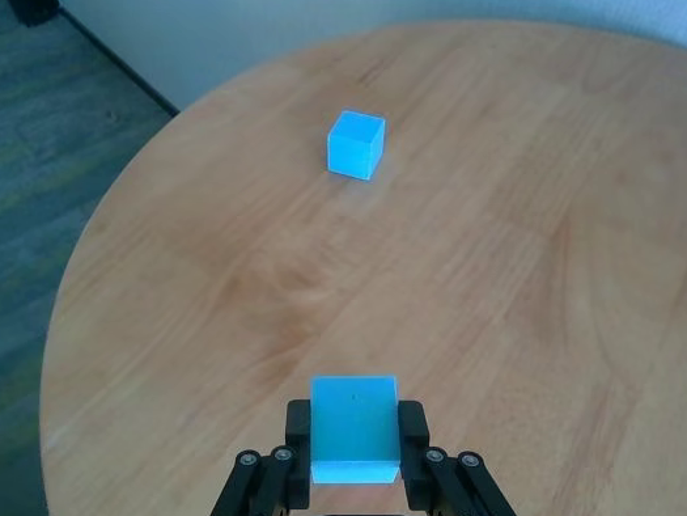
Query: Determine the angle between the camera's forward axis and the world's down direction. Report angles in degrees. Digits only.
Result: 39
